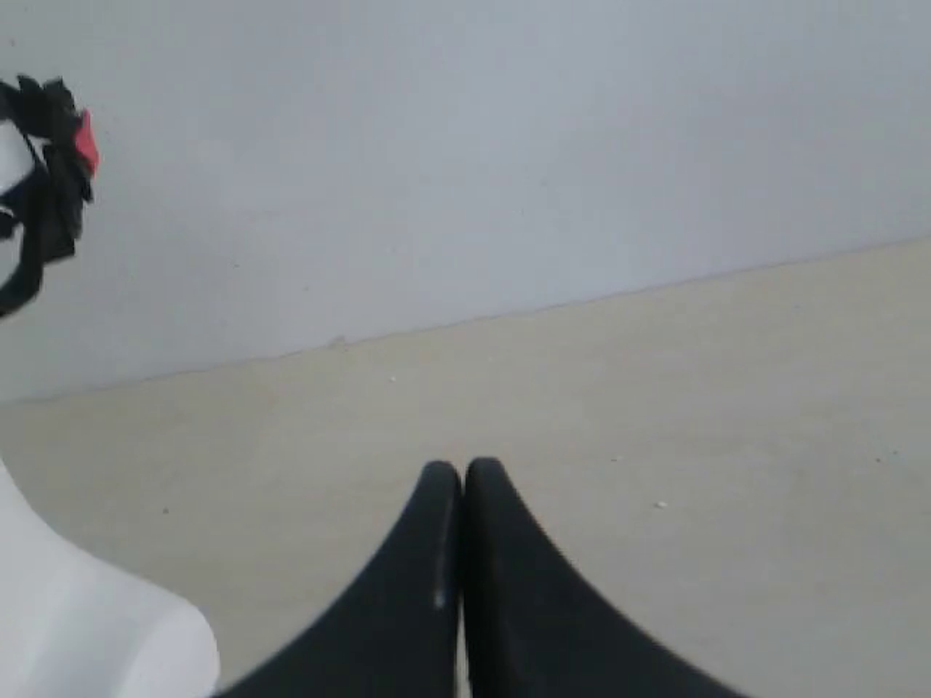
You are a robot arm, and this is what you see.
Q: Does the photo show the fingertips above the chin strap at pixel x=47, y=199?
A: No.
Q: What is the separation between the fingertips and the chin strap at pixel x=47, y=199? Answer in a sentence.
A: The distance from the fingertips to the chin strap at pixel x=47, y=199 is 9 in.
